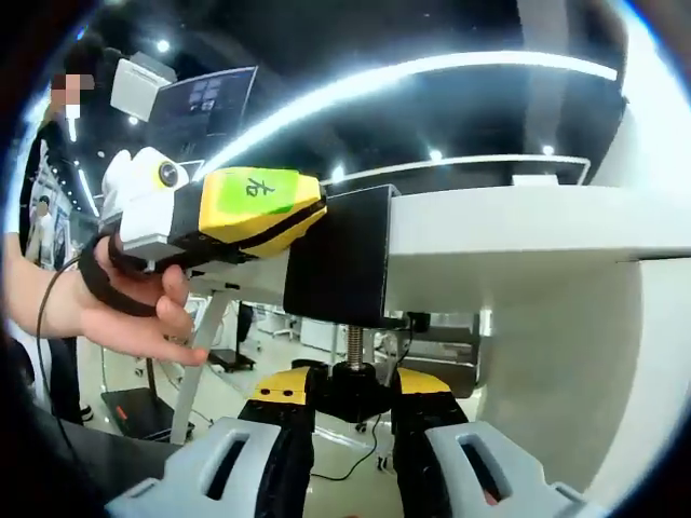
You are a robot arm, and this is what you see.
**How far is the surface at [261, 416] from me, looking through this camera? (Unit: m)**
Estimated at 0.061 m.

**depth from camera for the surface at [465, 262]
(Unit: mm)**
Its depth is about 77 mm.

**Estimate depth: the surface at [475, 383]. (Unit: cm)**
I'd estimate 74.9 cm.

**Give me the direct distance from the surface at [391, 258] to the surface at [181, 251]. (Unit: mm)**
Roughly 94 mm in a straight line.

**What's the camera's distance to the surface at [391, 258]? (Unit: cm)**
About 8.4 cm.

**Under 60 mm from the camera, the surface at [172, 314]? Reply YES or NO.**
NO

